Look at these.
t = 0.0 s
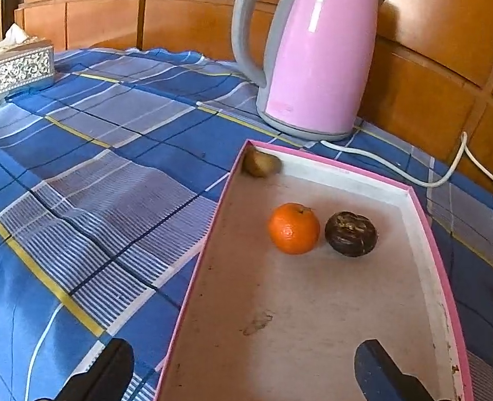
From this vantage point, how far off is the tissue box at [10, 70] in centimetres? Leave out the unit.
40.6
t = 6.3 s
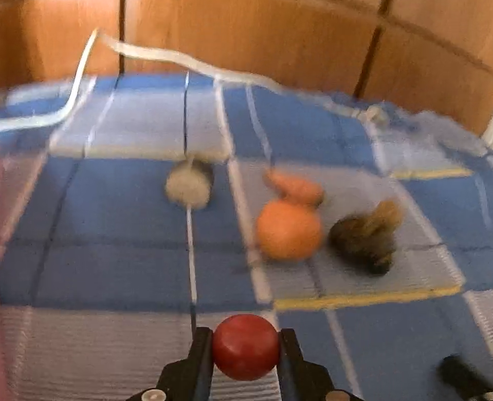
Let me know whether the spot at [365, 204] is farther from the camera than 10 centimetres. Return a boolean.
True
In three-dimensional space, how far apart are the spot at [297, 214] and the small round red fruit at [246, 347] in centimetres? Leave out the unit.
10.2
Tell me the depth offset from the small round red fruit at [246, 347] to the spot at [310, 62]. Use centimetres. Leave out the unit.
36.8
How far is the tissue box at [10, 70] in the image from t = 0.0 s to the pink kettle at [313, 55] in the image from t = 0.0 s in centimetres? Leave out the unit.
49.3
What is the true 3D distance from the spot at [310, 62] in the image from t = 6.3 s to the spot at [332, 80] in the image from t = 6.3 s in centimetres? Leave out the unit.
5.3
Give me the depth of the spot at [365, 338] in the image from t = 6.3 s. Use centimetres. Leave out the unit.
16.1
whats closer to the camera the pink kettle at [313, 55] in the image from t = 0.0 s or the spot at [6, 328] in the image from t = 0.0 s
spot at [6, 328] in the image from t = 0.0 s
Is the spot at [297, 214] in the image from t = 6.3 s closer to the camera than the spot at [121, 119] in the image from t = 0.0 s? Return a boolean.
True
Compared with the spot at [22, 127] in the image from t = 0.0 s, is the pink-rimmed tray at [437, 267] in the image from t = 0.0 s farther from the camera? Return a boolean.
False
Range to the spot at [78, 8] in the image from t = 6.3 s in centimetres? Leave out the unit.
34.5
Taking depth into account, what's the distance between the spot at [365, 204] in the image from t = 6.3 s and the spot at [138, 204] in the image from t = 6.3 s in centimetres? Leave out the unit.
19.0
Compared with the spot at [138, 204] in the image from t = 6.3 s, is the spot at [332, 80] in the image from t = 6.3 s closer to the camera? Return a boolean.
False
